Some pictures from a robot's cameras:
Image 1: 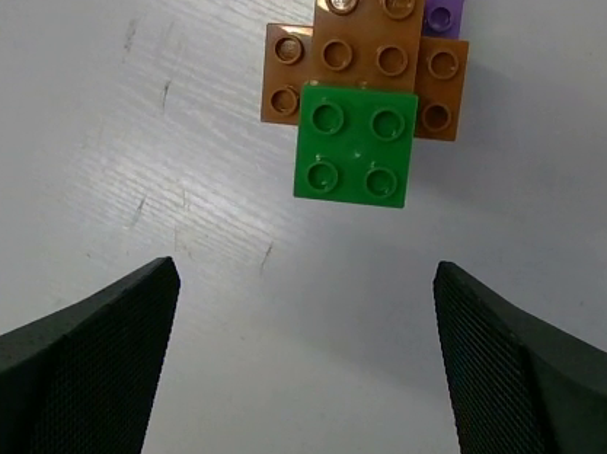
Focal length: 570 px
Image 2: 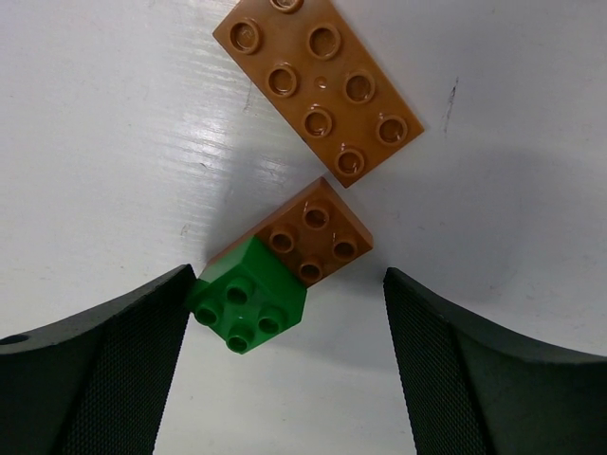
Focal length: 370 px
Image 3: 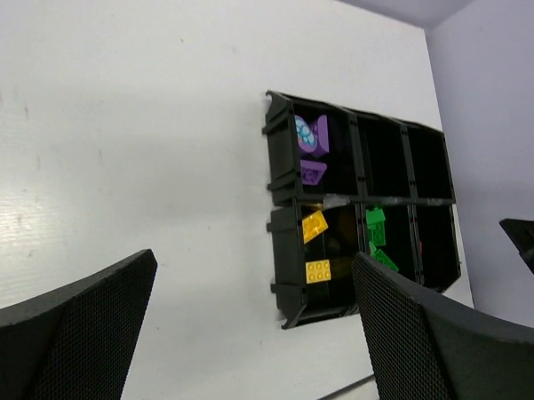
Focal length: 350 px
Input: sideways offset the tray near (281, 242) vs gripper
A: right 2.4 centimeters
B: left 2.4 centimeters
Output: A
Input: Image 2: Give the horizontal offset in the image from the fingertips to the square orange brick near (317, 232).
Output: Right 1.2 centimeters
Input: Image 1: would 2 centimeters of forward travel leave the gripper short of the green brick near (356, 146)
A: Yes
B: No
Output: A
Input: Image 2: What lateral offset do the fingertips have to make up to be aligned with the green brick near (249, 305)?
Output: Left 1.2 centimeters
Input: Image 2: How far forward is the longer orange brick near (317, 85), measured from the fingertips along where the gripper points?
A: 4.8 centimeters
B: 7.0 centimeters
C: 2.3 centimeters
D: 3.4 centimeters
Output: C
